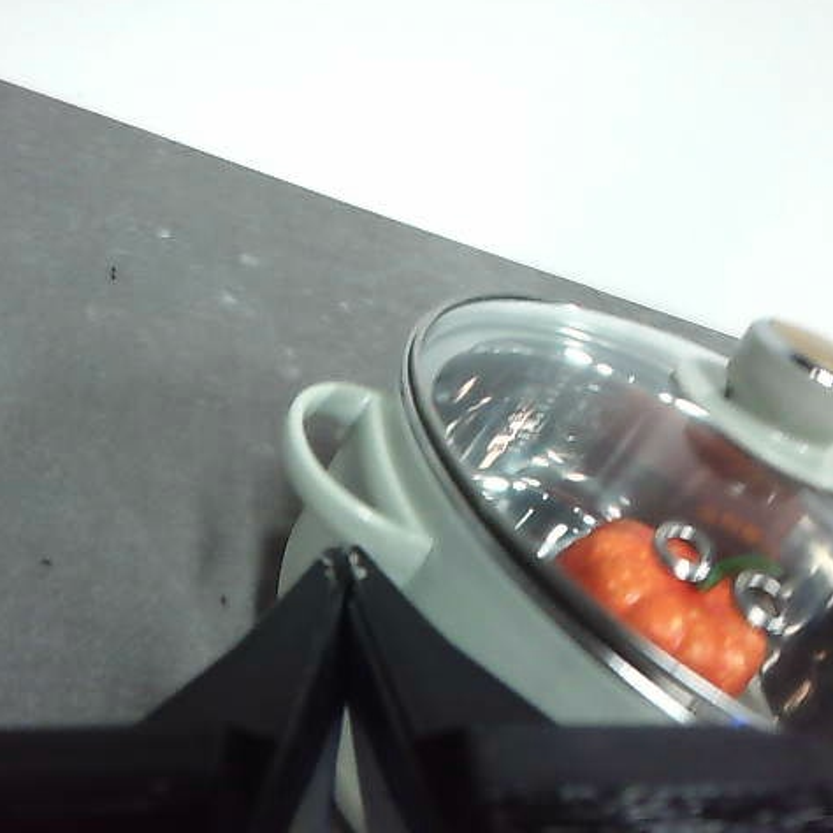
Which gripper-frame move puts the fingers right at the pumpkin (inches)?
4.4 inches to the right, 3.5 inches down and 5.1 inches forward

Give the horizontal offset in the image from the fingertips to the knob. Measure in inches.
5.5 inches to the right

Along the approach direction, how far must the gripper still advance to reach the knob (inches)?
4.7 inches

